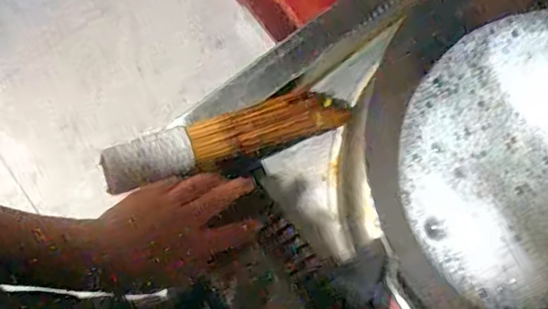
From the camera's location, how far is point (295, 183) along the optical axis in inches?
27.83

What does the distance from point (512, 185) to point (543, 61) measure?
0.141 metres

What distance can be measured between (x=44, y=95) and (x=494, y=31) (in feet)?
4.745

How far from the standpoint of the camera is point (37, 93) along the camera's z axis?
1.708m

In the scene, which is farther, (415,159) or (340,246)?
(340,246)

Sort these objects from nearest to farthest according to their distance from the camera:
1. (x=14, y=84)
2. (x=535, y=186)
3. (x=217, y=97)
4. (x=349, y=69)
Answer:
(x=535, y=186) < (x=217, y=97) < (x=349, y=69) < (x=14, y=84)

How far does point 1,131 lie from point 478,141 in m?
1.502

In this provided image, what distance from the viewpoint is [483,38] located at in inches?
22.95

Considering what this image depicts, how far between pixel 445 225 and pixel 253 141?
234mm

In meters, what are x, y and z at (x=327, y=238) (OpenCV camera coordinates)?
(0.066, 0.104, 0.684)

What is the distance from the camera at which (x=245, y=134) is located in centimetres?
62.7

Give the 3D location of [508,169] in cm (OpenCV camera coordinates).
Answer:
(23.9, 1.5, 54.9)

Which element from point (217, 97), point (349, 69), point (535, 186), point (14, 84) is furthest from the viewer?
point (14, 84)

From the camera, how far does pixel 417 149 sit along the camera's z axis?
55.7 cm

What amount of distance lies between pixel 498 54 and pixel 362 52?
7.53 inches

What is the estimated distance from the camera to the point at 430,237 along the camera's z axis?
532mm

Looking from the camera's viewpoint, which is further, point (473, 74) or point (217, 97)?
point (217, 97)

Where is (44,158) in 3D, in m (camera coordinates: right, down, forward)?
(-0.690, 0.013, 1.734)

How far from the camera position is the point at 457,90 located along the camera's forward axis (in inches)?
22.50

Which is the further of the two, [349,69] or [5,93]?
[5,93]

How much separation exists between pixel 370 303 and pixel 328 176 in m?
0.220

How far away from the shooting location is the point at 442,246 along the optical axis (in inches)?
20.81

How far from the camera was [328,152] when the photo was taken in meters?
0.703
